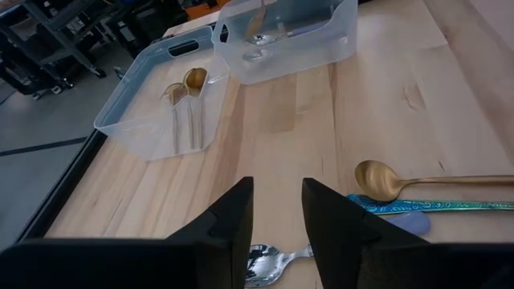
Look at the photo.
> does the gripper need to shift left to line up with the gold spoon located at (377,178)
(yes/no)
No.
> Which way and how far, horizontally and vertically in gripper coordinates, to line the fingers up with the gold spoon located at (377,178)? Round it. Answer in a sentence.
The in-plane displacement from the gripper axis to the gold spoon located at (377,178) amounts to 9 centimeters to the right and 4 centimeters down.
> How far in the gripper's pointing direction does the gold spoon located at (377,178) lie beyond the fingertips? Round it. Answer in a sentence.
The forward distance from the fingertips along the approach axis to the gold spoon located at (377,178) is 10 centimeters.
